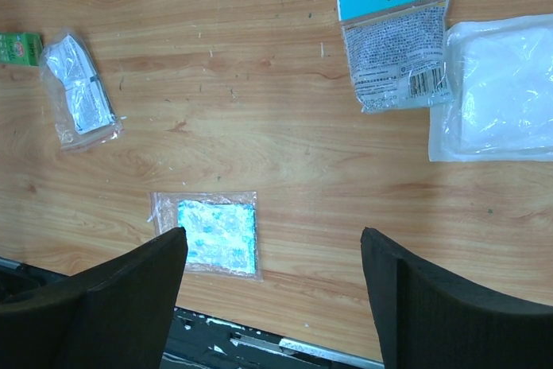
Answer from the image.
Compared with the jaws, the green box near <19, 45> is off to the left.
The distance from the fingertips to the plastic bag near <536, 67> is 196 millimeters.
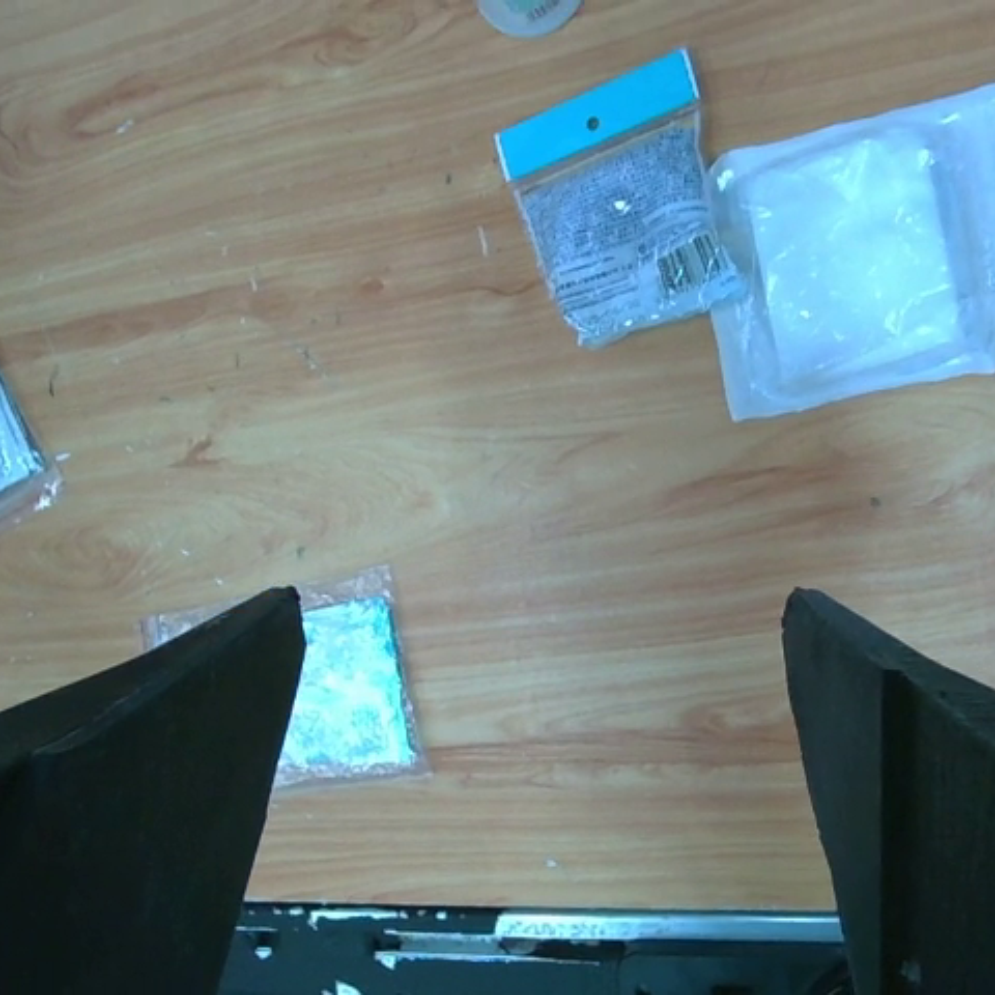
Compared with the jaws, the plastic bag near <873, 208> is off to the right.
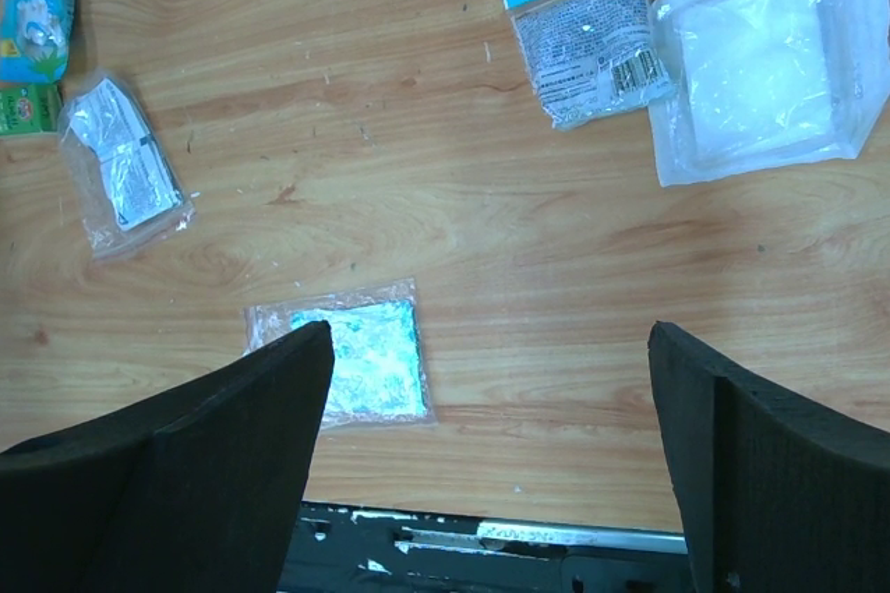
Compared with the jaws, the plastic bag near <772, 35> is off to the right.
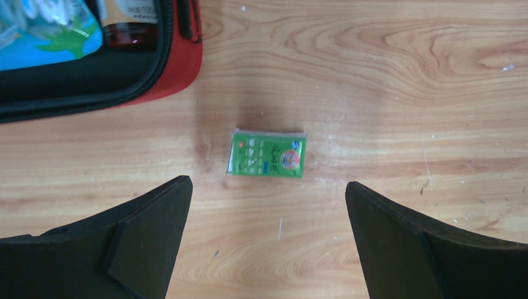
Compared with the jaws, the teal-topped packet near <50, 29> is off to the left.
